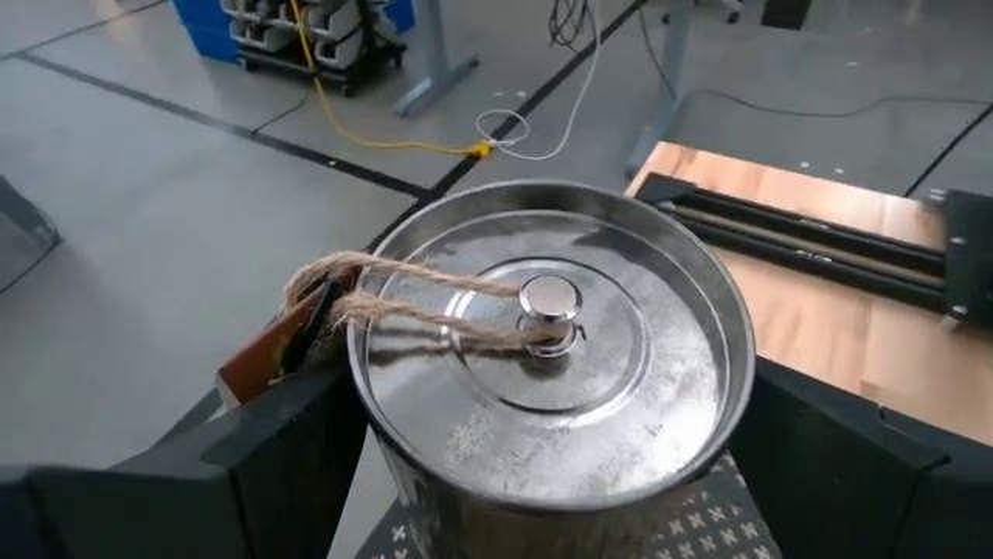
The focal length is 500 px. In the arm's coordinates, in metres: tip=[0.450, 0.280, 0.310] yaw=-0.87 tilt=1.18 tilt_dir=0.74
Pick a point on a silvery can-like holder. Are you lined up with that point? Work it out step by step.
Silvery can-like holder: pixel (542, 365)
Spot straight below the gripper: (546, 371)
Offset right in the image ≈ -0.001 m
Offset up in the image ≈ -0.007 m
Image right, in the arm's axes = (cos(yaw), sin(yaw)) = (cos(-0.87), sin(-0.87)) = (0.645, -0.764)
Image up, in the arm's axes = (-sin(yaw), cos(yaw)) = (0.764, 0.645)
Move = offset right × image right + offset up × image up = -0.001 × (0.645, -0.764) + (-0.007) × (0.764, 0.645) = (-0.006, -0.004) m
Target = tip + move = (0.450, 0.280) + (-0.006, -0.004) = (0.444, 0.276) m
Distance to move = √((-0.006)² + (-0.004)²) = 0.007 m
Lined up (within 0.02 m)? 0.007 < 0.02, so yes
